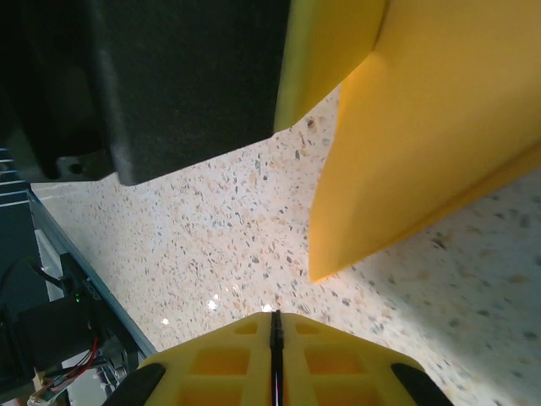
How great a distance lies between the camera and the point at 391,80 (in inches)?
3.30

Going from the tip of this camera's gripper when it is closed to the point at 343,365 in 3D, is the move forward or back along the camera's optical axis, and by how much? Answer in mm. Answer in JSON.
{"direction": "back", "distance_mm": 23}

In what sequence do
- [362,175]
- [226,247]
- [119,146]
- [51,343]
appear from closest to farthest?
[119,146] < [362,175] < [226,247] < [51,343]

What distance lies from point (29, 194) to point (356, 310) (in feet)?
2.015

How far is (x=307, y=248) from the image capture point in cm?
12.0

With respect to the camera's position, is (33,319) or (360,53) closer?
(360,53)

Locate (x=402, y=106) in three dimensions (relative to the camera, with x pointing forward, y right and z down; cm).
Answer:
(8.3, 3.3, -2.5)

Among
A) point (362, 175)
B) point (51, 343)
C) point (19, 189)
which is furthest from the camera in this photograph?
point (19, 189)

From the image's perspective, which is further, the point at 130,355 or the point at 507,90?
the point at 130,355

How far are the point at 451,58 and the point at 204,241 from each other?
134 millimetres

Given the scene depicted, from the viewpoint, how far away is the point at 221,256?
16.3 cm

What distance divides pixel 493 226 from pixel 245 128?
61mm

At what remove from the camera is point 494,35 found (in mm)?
67

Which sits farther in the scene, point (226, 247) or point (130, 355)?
point (130, 355)

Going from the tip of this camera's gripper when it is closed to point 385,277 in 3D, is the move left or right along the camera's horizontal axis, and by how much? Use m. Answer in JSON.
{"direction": "right", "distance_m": 0.033}

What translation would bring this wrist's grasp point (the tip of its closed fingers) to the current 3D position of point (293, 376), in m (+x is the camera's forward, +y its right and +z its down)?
(-0.035, 0.003, -0.004)

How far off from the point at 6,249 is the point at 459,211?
0.703 meters

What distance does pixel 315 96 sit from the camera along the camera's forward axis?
70 mm

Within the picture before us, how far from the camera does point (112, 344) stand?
32.8 centimetres

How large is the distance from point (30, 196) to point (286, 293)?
564 mm

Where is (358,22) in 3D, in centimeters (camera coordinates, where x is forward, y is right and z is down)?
(7.0, 1.9, -3.9)

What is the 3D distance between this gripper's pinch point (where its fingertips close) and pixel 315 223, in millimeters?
38

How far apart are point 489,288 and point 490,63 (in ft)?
0.170

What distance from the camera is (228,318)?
171 millimetres

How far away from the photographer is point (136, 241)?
0.790ft

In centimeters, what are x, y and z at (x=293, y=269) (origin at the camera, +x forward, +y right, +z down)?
(12.8, 0.8, 2.4)

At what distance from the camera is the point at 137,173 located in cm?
6.9
